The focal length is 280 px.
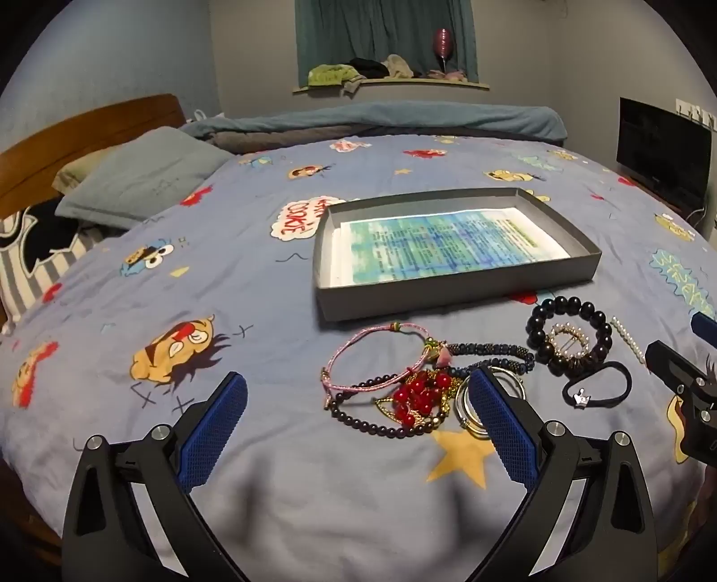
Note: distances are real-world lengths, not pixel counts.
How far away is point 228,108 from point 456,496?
2693 millimetres

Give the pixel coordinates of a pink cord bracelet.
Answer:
[358, 353]

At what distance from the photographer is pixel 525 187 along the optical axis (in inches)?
17.72

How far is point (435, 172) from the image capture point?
554 millimetres

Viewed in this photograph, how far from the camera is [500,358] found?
182 mm

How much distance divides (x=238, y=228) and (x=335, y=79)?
2009 millimetres

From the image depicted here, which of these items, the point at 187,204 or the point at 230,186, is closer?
the point at 187,204

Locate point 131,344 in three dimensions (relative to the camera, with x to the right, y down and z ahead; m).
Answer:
(-0.256, 0.055, 0.231)

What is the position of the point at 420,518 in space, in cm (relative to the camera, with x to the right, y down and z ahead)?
(3.3, 11.8, 10.8)

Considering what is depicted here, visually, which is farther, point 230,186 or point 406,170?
point 230,186

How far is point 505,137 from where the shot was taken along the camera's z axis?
0.940 m

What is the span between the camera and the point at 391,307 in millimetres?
227

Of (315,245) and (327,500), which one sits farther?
(315,245)

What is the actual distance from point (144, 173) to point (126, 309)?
0.611m

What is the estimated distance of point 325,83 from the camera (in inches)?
66.03

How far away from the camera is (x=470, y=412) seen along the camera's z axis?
153mm

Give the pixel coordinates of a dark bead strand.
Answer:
[381, 425]

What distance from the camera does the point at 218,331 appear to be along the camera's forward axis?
23.7 centimetres

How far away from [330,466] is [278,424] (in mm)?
46
